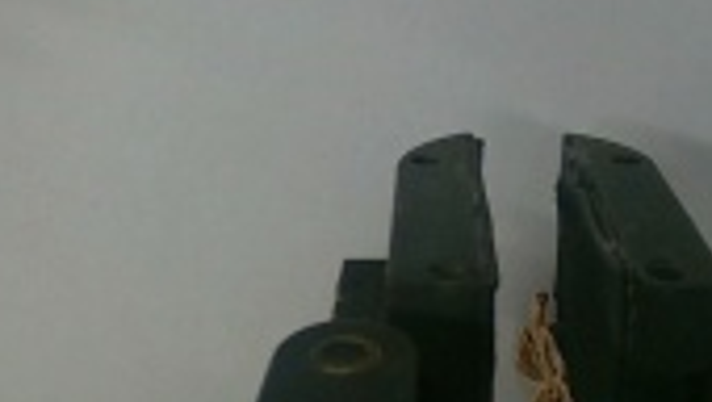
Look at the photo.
depth at the point at (106, 282): 14.2 cm
lens-to-point at (420, 291) distance: 7.5 cm
the point at (642, 173) depth: 8.7 cm
the point at (668, 244) depth (from camera): 7.5 cm
nearer the camera, the point at (27, 353) or the point at (416, 366): the point at (416, 366)
